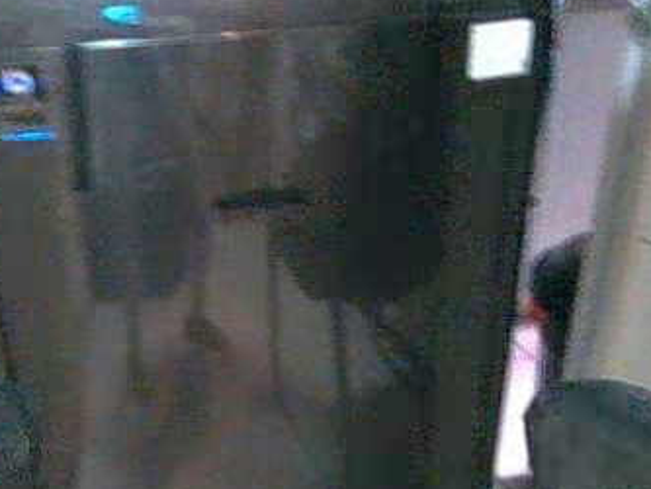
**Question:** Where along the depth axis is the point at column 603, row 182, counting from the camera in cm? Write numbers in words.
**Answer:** Eighty-nine centimetres

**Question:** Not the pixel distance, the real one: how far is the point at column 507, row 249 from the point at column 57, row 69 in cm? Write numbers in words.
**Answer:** Forty-nine centimetres

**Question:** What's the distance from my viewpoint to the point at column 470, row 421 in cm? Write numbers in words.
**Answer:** Ninety-four centimetres

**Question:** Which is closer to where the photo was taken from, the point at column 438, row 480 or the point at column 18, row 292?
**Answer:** The point at column 18, row 292

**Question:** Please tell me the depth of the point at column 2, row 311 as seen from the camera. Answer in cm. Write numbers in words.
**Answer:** Seventy centimetres

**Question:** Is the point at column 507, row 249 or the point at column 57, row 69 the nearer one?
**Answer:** The point at column 57, row 69

